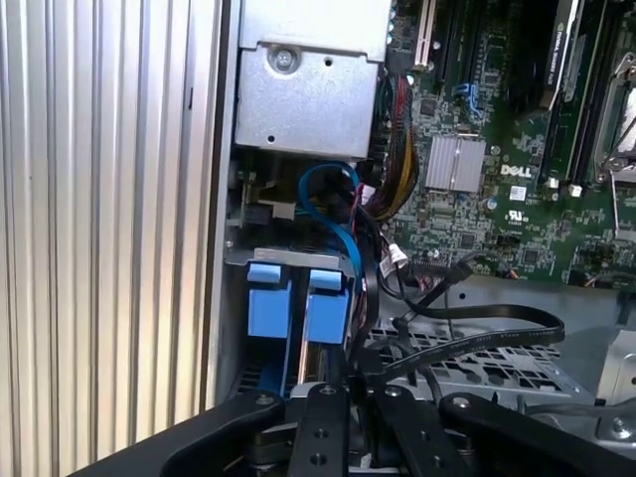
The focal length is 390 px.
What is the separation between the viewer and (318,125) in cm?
18.1

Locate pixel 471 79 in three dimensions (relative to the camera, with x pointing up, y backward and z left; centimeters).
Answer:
(12.8, -30.7, -12.0)

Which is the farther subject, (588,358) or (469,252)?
(469,252)

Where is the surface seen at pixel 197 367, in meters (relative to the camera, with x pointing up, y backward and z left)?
(-0.121, -0.382, 0.119)

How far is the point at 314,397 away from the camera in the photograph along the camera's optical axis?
11.5 centimetres

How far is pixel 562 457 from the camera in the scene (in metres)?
0.086

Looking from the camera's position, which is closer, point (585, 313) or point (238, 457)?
point (238, 457)

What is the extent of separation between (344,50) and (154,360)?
33.4 cm

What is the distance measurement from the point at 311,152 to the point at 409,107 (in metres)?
0.098

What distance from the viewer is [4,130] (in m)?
0.341

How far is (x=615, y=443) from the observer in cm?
28.3

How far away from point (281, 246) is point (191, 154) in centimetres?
18.1

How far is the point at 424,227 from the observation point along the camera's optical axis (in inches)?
13.17

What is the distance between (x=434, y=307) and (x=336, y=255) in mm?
183

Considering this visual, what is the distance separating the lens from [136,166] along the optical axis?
0.348 meters

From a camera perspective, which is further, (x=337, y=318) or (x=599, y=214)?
(x=599, y=214)

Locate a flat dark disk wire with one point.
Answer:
(476, 333)

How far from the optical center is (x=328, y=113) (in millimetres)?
180
